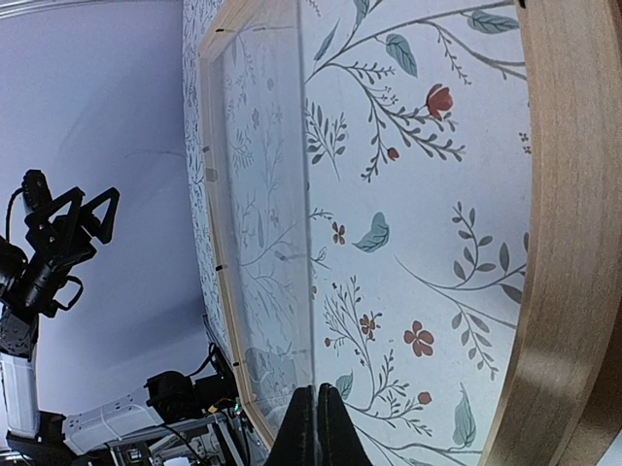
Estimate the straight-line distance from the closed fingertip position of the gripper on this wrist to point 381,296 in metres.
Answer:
0.066

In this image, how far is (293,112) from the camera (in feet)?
0.625

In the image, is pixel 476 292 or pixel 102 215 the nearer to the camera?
pixel 476 292

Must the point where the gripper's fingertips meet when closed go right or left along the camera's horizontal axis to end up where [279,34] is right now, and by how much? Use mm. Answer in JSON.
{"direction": "left", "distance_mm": 23}

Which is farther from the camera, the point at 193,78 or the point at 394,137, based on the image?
the point at 193,78

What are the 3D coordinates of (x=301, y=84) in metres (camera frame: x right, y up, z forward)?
(-0.006, 0.084, 0.177)

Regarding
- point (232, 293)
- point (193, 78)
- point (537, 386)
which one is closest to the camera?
point (537, 386)

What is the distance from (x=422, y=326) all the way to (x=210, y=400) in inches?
19.72

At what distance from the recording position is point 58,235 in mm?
297

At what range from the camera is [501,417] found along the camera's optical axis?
6.7 cm

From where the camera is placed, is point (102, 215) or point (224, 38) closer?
point (224, 38)

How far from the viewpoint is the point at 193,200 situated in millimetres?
578

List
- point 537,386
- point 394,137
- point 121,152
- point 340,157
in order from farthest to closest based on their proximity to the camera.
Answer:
point 121,152
point 340,157
point 394,137
point 537,386

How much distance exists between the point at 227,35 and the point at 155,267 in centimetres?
52.2

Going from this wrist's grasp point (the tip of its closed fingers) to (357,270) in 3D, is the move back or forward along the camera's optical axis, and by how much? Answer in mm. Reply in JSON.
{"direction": "forward", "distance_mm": 68}

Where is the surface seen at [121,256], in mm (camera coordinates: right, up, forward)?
(-388, -52, 596)

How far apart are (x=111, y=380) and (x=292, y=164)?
73.2 cm

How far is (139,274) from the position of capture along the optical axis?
620 mm

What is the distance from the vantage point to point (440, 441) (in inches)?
4.76

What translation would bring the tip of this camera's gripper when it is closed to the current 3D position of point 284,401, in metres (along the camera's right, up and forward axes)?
(-0.030, -0.119, 0.211)

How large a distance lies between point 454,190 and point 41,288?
47.4cm

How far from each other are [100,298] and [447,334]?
69.0 cm

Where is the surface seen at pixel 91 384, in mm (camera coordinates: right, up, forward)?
(-519, -360, 600)

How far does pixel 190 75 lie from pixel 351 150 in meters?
0.441

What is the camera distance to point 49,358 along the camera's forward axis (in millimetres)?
540

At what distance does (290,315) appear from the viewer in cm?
24.7

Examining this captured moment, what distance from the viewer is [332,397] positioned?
8.3 cm
